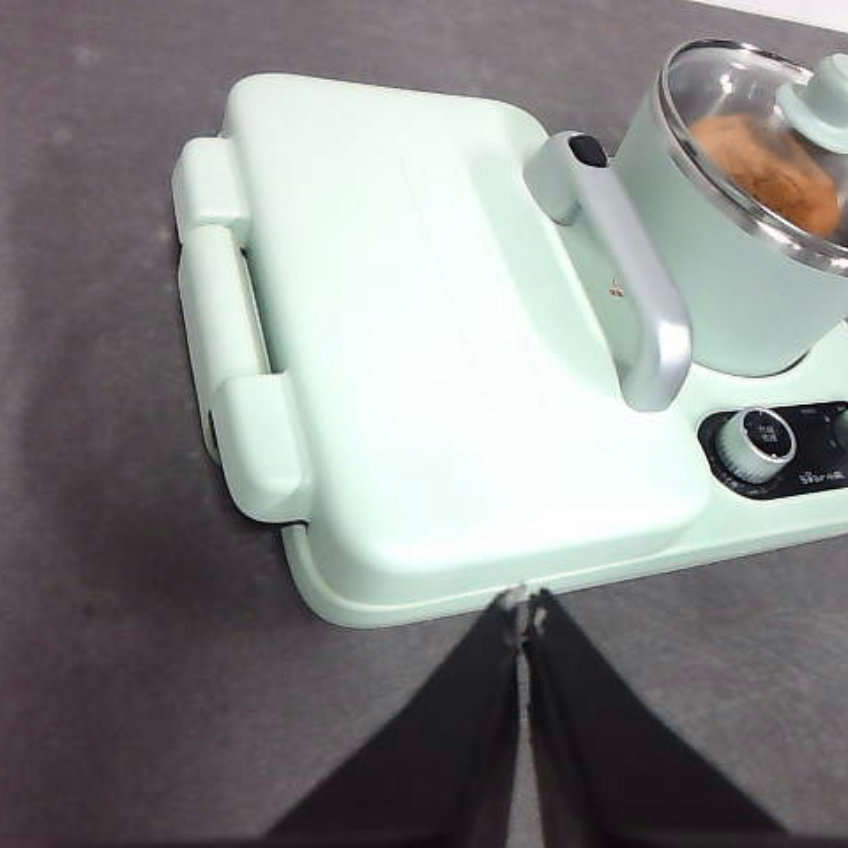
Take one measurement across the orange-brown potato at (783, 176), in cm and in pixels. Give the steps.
True size ≈ 8.5 cm
Endpoints: (712, 117), (838, 222)
Size in pixels = √((838 − 712)² + (222 − 117)²) = 164 px
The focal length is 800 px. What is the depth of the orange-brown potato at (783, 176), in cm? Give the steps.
Distance from the camera = focal length × true size / size in pixels = 800 × 8.5 / 164 = 41.5 cm
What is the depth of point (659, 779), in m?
0.073
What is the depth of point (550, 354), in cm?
33.6
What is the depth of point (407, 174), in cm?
36.9
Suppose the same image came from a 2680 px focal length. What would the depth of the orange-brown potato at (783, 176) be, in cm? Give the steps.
Distance from the camera = focal length × true size / size in pixels = 2680 × 8.5 / 164 = 138.9 cm
